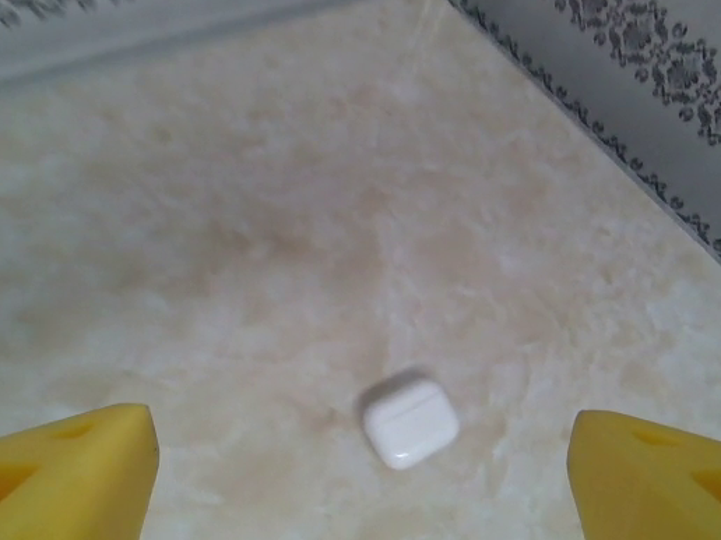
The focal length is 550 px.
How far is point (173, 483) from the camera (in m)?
0.32
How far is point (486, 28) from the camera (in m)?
0.69
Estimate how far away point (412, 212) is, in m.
0.46
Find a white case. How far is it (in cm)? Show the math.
Location: (410, 420)
Edges: (373, 445), (451, 404)
Size in the image = √((451 − 373)² + (445 − 404)²) = 88 px
Physical size ≈ 5.7 cm
Depth = focal length × physical size ÷ size in the image = 550 × 5.7 ÷ 88 = 35.6 cm
